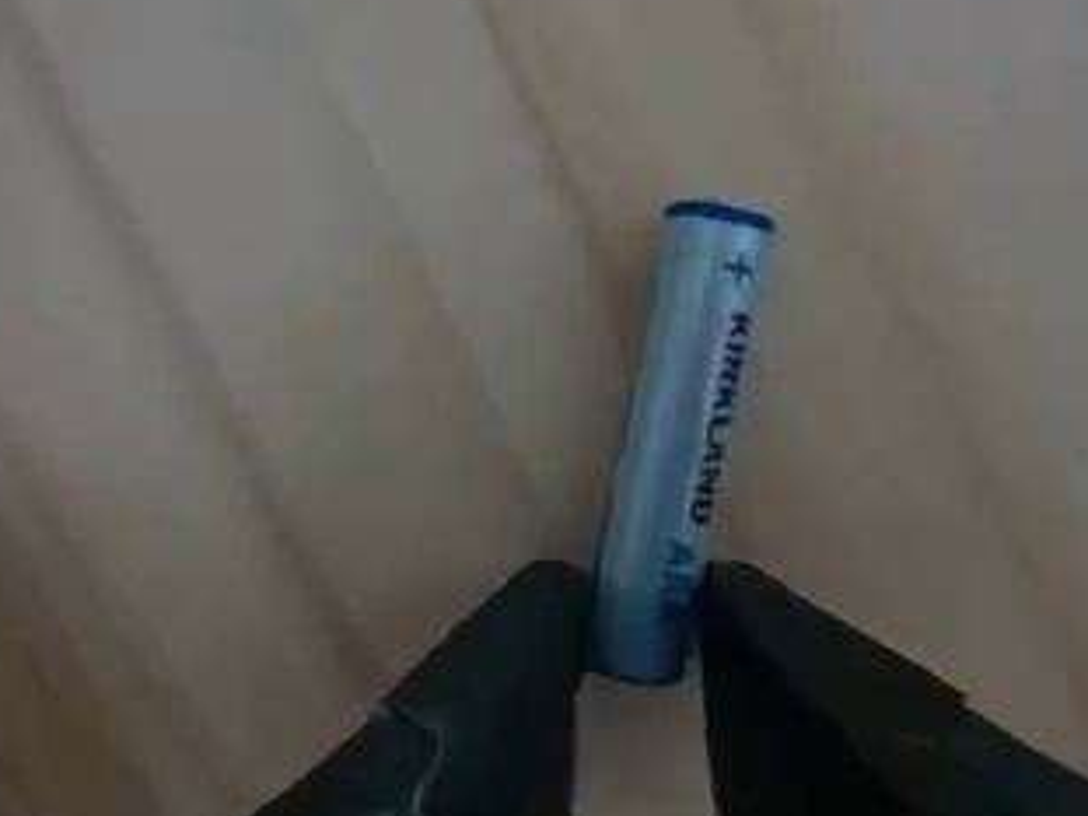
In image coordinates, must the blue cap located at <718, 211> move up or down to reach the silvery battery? down
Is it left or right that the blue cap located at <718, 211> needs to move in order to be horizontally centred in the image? left
